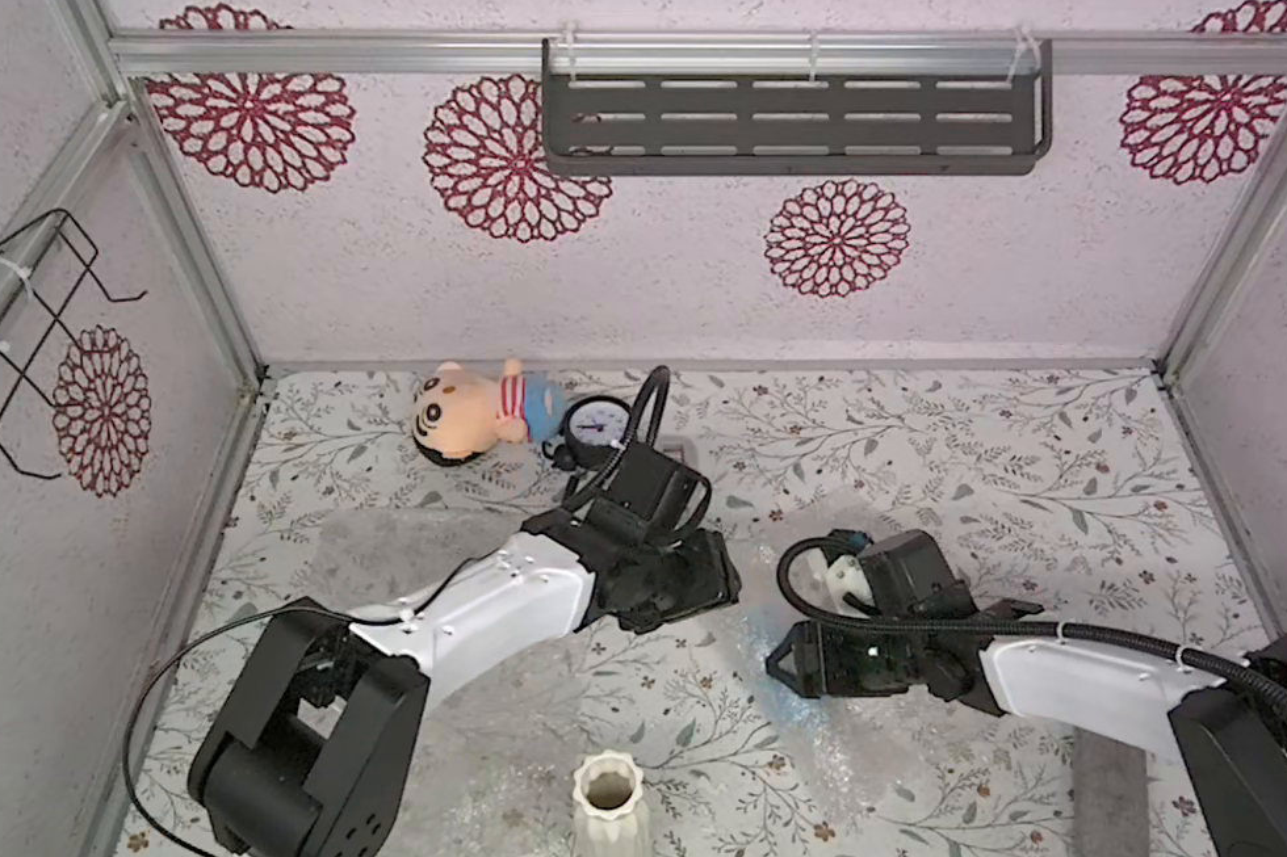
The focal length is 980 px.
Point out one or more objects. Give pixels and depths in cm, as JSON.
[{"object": "plush boy doll", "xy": [456, 415], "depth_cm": 108.9}, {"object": "cream ribbed vase", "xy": [613, 844], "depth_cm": 73.2}]
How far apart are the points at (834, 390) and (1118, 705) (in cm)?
69.7
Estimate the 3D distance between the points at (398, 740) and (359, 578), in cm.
58.6
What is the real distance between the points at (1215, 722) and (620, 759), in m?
0.405
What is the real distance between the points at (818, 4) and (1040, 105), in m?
0.234
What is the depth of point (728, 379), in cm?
123.4
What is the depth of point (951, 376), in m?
1.236
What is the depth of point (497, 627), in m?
0.581
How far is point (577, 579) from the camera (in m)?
0.640
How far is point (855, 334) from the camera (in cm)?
126.1
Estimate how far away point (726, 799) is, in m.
0.889
